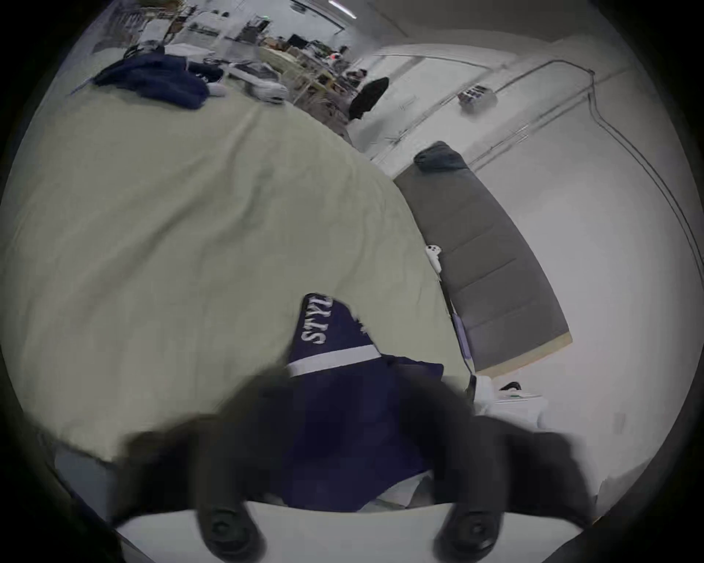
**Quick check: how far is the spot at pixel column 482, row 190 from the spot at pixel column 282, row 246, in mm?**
875

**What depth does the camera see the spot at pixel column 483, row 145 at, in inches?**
56.0

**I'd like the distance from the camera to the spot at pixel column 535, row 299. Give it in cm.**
52.1

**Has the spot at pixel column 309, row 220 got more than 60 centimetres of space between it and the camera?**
No

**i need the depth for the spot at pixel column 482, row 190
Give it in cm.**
73.5

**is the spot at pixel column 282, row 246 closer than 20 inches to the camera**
Yes

